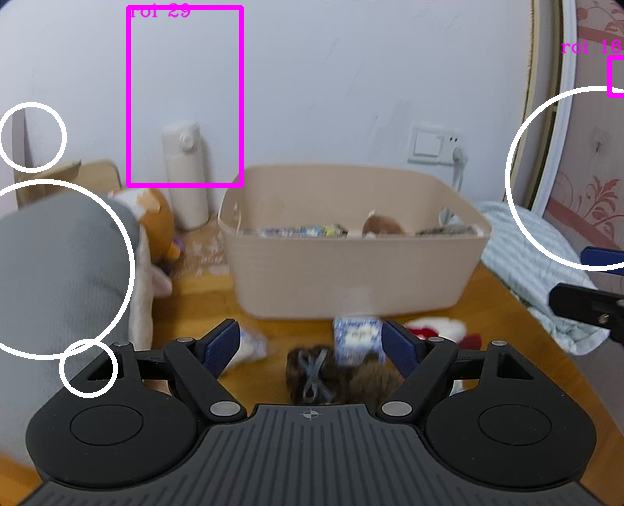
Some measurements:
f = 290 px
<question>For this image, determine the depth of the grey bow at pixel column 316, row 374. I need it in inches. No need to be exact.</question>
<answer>9</answer>
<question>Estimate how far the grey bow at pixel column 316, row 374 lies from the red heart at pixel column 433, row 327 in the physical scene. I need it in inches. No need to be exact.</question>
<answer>5</answer>
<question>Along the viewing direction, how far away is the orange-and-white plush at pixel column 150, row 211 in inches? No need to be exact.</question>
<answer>13</answer>
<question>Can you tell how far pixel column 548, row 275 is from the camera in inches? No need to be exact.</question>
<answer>16</answer>
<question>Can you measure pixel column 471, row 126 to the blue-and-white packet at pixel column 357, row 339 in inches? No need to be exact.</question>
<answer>24</answer>
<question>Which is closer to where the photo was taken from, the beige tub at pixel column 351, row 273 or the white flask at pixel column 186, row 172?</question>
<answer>beige tub</answer>
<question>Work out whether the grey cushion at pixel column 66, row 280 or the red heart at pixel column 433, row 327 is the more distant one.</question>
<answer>red heart</answer>
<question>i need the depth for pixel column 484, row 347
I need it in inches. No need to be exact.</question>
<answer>11</answer>
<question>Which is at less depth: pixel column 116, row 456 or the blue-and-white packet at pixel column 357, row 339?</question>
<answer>pixel column 116, row 456</answer>
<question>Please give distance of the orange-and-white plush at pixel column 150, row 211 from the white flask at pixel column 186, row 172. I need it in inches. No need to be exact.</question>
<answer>4</answer>
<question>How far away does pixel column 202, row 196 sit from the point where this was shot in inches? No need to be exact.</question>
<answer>18</answer>
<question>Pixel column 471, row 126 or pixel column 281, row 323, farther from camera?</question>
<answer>pixel column 471, row 126</answer>
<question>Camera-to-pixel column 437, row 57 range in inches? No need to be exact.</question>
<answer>18</answer>
